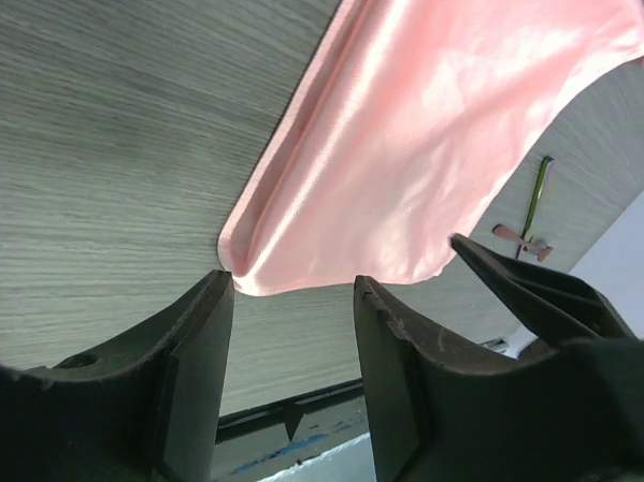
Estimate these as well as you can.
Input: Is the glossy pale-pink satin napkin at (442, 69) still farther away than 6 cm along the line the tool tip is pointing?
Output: Yes
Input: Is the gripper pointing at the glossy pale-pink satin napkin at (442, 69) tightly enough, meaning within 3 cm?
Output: No
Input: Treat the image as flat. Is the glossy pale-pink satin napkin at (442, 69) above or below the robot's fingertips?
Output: Above
